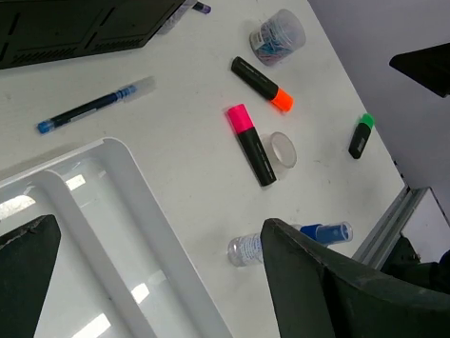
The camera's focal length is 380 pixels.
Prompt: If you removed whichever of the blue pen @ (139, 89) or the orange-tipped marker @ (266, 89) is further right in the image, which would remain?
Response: The blue pen

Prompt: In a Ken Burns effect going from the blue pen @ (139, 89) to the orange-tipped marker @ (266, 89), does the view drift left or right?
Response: Right

